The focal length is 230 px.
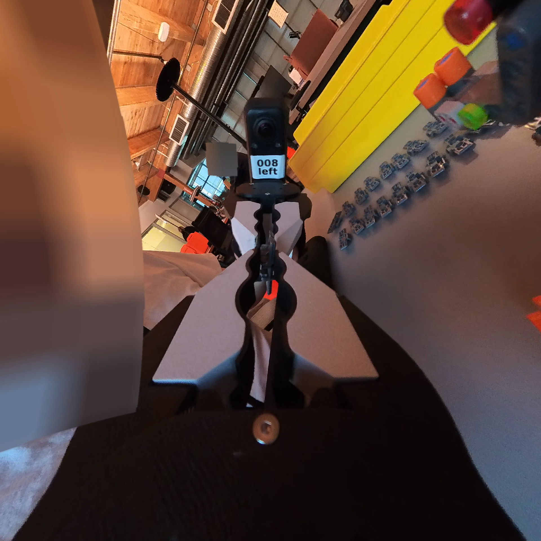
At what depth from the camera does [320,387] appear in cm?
6.5

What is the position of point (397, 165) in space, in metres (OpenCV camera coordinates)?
(0.156, -0.129, 0.279)

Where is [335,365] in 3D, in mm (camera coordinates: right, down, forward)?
(19, 28, 68)

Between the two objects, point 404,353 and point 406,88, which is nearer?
point 404,353

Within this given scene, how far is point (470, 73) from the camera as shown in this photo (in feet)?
0.257

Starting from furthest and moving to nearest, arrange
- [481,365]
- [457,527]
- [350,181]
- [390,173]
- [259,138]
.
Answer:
[350,181] → [390,173] → [259,138] → [481,365] → [457,527]

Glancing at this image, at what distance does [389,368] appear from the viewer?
0.219ft

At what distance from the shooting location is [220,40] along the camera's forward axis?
4963mm

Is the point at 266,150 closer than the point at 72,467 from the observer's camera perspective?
No

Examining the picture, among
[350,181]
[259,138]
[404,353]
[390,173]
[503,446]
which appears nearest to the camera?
[404,353]

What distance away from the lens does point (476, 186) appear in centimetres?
18.2

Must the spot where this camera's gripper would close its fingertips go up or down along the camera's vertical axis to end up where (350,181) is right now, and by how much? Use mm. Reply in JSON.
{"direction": "up", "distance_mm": 139}

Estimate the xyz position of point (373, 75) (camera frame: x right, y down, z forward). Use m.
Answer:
(0.135, -0.257, 0.298)

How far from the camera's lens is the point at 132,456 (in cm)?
4.6

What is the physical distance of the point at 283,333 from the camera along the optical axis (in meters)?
0.078

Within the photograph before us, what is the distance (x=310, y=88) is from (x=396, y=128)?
1203mm

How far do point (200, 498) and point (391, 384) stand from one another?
0.170 ft

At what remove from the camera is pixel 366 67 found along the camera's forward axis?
0.961 ft

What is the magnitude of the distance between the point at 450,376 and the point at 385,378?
0.345 ft

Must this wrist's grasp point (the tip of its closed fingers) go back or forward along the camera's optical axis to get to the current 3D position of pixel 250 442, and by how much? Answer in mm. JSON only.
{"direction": "back", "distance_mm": 105}

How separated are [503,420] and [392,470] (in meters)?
0.112

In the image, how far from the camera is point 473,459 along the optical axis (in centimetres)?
10.9

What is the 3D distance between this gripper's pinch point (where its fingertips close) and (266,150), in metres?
0.154

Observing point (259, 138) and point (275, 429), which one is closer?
point (275, 429)

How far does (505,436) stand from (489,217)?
0.448ft

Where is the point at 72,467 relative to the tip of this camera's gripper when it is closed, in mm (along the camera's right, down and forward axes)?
(-40, 55, -105)
